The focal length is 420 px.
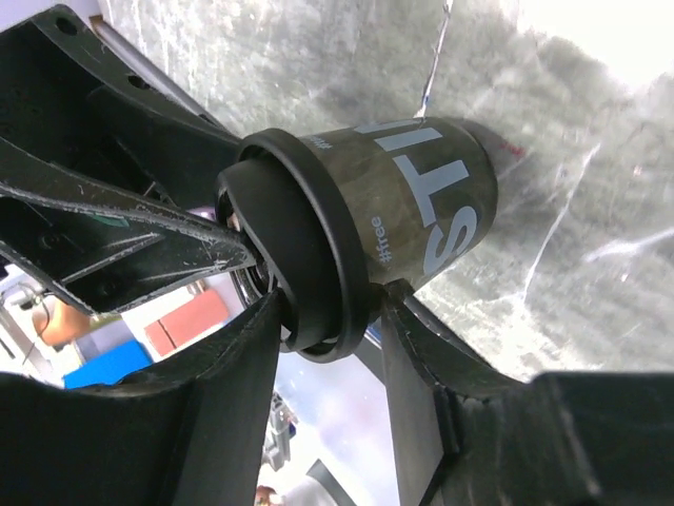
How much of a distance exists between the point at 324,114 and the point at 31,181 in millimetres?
169

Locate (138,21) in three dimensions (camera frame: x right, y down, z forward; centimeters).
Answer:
(-21.9, -24.2, 43.4)

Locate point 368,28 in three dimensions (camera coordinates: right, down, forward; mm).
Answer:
(11, -109, 203)

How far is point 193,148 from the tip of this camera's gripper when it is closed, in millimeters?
99

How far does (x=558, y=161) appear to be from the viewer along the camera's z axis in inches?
6.36

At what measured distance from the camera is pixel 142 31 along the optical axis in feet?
1.432

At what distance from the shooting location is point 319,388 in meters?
0.551

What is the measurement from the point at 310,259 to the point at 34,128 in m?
0.134

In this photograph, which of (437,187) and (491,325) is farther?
(491,325)

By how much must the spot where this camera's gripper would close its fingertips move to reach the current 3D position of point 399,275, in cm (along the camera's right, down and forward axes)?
(2.6, -0.9, 0.6)

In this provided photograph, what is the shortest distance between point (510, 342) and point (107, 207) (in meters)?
0.206

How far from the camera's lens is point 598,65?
0.446ft

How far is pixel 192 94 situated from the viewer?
417 millimetres

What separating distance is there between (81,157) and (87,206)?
0.200ft

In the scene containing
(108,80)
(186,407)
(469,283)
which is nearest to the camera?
(186,407)

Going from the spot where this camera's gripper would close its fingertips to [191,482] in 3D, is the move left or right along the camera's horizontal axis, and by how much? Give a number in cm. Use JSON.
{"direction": "left", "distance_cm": 2.0}

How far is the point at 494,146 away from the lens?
0.180m

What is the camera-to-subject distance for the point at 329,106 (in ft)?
0.837

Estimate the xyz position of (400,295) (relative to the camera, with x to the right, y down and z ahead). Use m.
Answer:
(0.020, 0.016, 0.146)

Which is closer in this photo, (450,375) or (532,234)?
(450,375)

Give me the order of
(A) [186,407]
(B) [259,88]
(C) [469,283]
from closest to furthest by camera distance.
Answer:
(A) [186,407]
(C) [469,283]
(B) [259,88]

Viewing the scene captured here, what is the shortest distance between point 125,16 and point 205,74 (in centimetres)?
17.9

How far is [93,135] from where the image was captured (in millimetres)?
188

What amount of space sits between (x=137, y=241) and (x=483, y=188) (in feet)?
0.467

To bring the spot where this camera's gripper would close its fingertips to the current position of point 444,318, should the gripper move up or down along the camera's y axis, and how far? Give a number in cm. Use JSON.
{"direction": "down", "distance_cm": 2.5}

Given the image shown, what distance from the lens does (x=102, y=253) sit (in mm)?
163

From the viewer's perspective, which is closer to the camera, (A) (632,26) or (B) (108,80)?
(A) (632,26)
